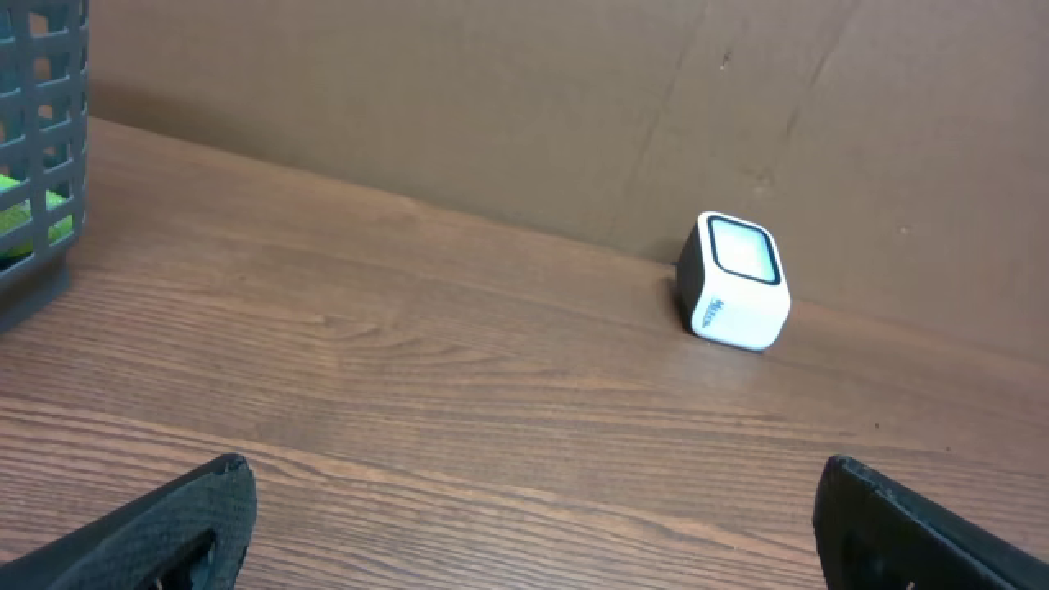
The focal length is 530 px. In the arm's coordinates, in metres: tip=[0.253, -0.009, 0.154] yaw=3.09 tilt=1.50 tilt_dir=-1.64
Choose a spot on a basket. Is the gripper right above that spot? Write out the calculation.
Basket: at (45, 223)
Going straight down, the gripper lands: below the image
Error right in the image ≈ -0.244 m
Error up in the image ≈ 0.205 m
Image right, in the arm's axes = (cos(yaw), sin(yaw)) = (cos(3.09), sin(3.09)) = (-0.999, 0.052)
Image up, in the arm's axes = (-sin(yaw), cos(yaw)) = (-0.052, -0.999)
Move = error right × image right + error up × image up = -0.244 × (-0.999, 0.052) + 0.205 × (-0.052, -0.999) = (0.233, -0.217) m
Goal = tip + move = (0.253, -0.009) + (0.233, -0.217) = (0.486, -0.226) m
Length of the move = √(0.233² + (-0.217)²) = 0.318 m
Lined up (within 0.02 m)? 0.318 ≥ 0.02, so no
